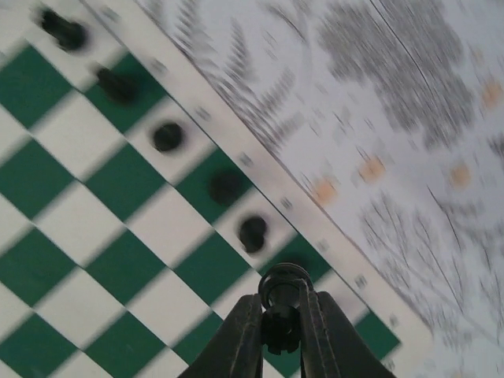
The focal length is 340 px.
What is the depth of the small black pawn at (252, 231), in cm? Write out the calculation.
True span ~ 2.1 cm
Edges: (246, 218), (262, 249)
Span in the image = sqrt((262 - 246)**2 + (249 - 218)**2) = 35 px
Distance = focal length * true span / span in the image = 340 * 2.1 / 35 = 20.4 cm
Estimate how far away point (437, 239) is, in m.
0.23
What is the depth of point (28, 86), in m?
0.19
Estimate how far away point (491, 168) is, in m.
0.23
